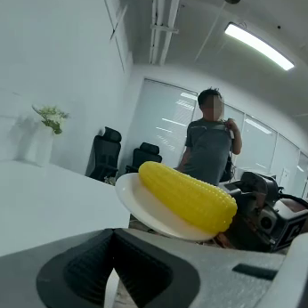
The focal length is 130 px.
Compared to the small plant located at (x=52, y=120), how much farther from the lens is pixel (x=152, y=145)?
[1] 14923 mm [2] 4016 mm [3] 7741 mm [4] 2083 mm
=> [4]
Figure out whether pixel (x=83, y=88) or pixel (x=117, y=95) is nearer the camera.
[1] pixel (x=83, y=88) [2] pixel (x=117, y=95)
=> [1]
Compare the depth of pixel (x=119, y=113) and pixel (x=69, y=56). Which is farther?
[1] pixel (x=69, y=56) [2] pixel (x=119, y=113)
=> [2]
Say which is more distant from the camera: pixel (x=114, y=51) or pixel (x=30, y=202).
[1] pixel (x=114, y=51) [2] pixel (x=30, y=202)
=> [1]
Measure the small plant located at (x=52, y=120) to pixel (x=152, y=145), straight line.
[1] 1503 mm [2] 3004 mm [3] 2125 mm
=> [3]
